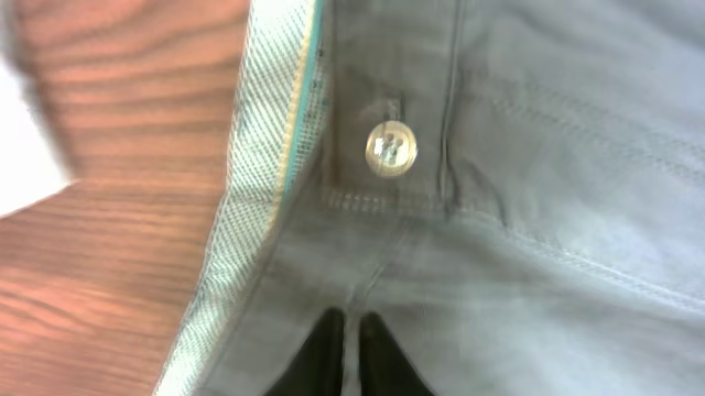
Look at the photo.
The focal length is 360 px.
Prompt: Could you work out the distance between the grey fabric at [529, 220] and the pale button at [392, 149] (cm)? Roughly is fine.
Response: I get 5 cm.

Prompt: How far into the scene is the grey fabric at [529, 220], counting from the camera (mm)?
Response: Roughly 123 mm.

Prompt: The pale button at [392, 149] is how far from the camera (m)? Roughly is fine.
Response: I'd estimate 0.12 m.

